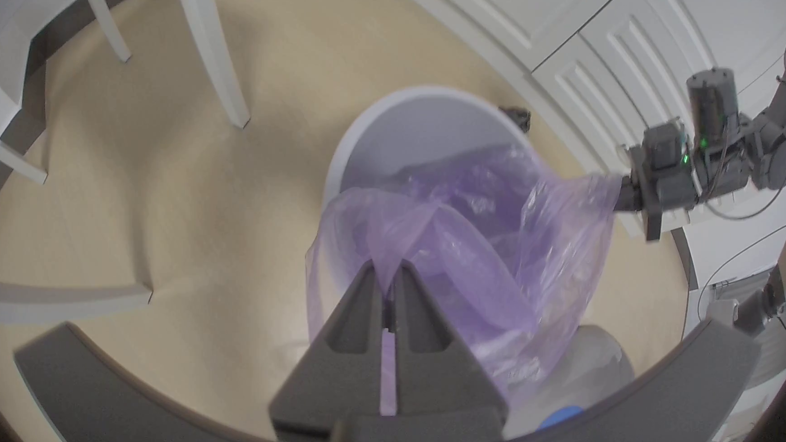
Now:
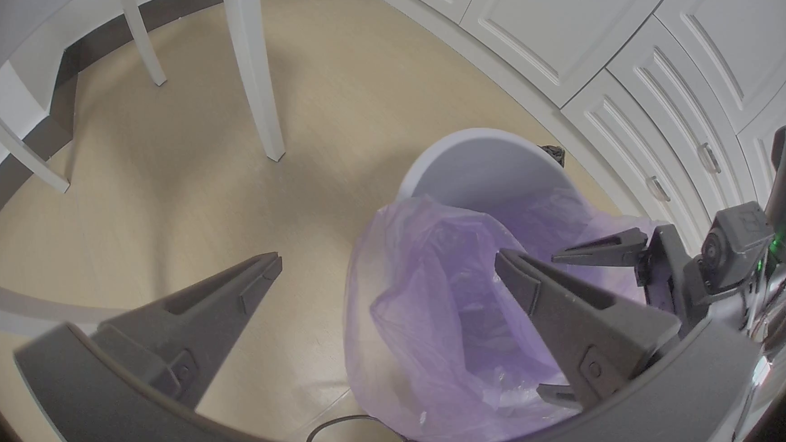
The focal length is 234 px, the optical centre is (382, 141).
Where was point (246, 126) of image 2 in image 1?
[211, 95]
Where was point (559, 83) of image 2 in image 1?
[531, 46]
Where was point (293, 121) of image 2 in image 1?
[257, 87]
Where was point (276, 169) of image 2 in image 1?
[242, 136]
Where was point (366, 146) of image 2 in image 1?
[331, 108]
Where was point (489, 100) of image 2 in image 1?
[459, 62]
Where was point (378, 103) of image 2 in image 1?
[344, 64]
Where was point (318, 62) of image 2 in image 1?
[283, 26]
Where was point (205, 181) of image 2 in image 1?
[173, 153]
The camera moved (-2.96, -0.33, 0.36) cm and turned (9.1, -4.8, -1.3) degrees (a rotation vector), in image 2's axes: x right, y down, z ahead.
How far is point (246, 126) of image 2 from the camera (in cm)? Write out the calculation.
In image 1: (211, 95)
Lens distortion: too large to triangulate
Depth by eye ≈ 41.6 cm
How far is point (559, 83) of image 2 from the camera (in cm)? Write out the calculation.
In image 1: (531, 46)
Lens distortion: too large to triangulate
Depth by eye ≈ 53.8 cm
